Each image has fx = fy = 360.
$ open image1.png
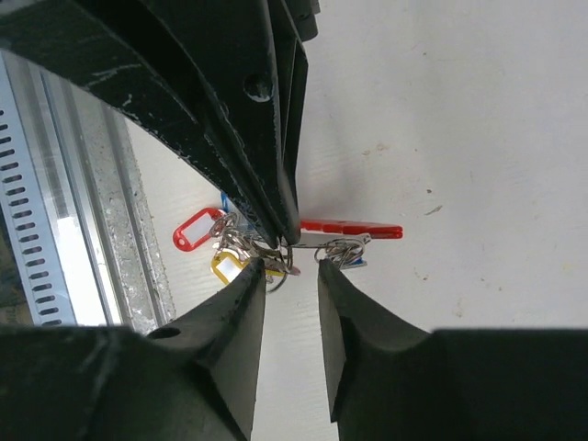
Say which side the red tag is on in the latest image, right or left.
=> Left
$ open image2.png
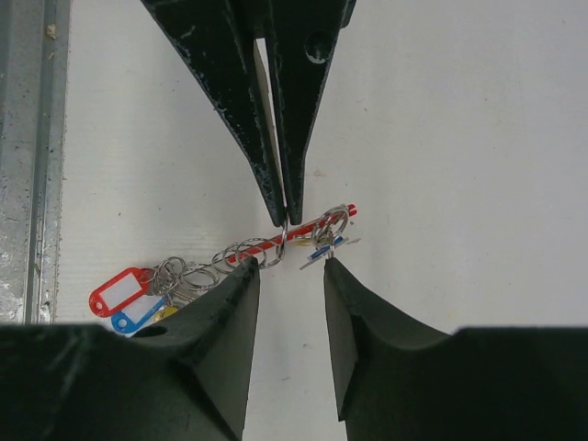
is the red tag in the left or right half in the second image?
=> Left
